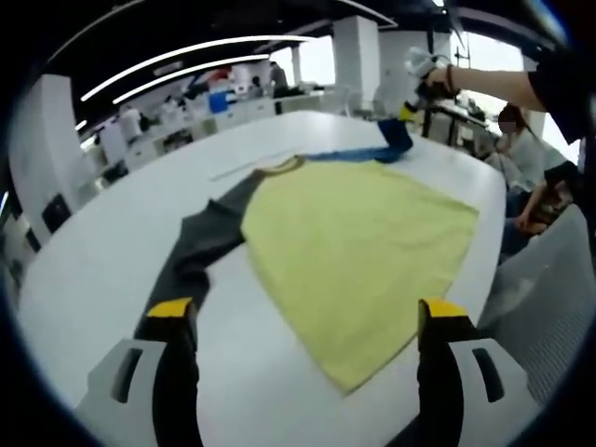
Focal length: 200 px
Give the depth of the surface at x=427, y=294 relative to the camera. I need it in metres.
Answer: 0.18
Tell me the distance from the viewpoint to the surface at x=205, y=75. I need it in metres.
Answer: 3.99
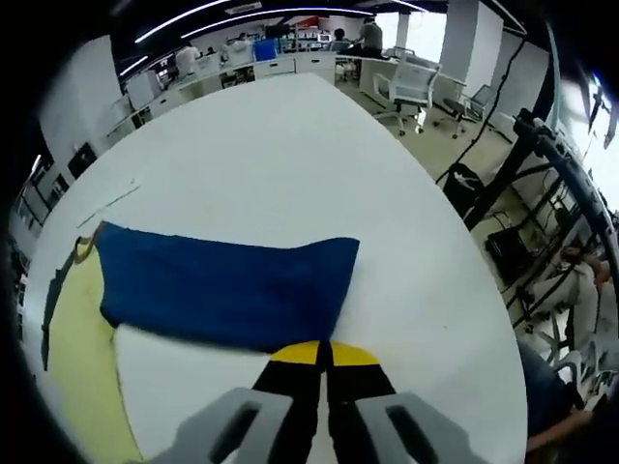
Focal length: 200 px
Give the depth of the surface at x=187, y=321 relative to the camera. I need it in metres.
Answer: 0.13
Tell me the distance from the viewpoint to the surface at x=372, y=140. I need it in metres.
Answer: 0.28
